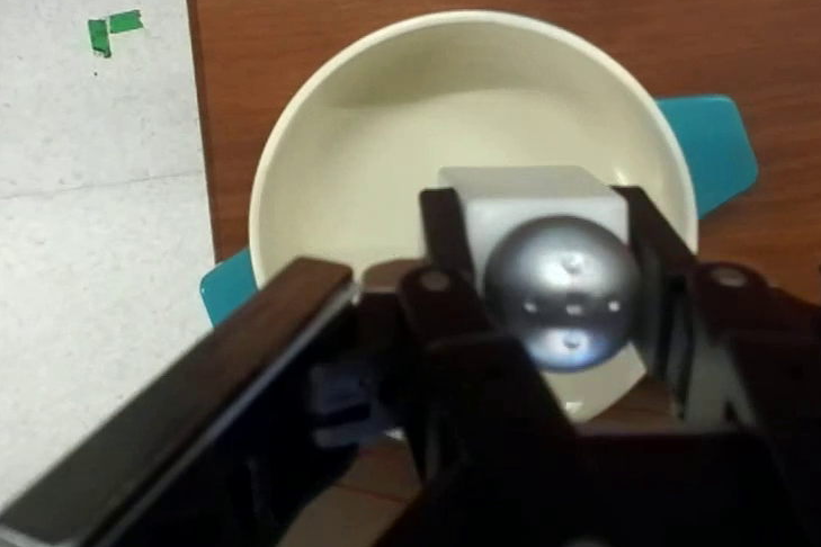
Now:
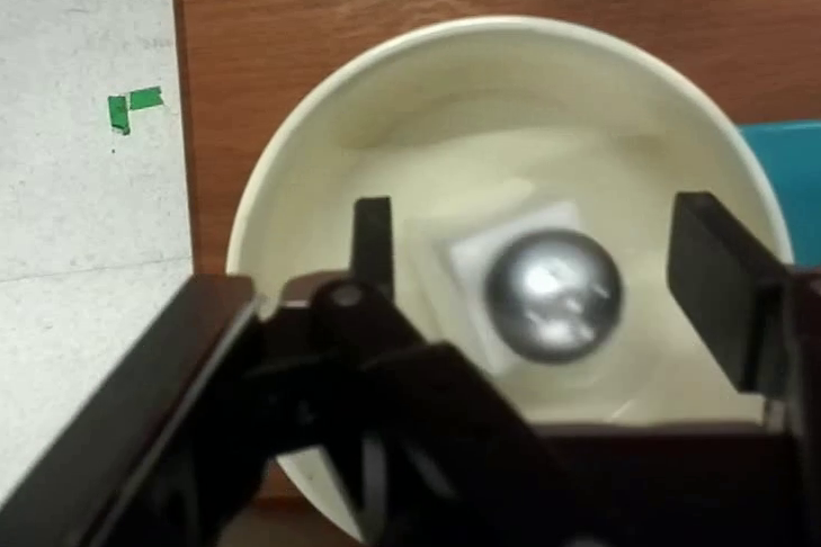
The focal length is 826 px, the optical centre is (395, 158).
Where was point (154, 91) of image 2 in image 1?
[134, 15]
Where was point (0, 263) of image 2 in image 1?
out of view
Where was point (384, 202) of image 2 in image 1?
moved
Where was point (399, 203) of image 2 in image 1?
[384, 151]
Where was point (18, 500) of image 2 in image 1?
on the gripper
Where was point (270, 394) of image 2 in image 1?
on the gripper
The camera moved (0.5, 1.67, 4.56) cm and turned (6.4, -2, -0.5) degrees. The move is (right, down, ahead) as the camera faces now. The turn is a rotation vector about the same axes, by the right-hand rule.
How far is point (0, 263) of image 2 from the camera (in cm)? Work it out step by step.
Same point in image 1: out of view, so can't triangulate
Depth by eye ≈ 103.1 cm
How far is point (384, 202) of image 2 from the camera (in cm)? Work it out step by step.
Same point in image 1: it moved, so can't triangulate
Depth by eye ≈ 15.9 cm
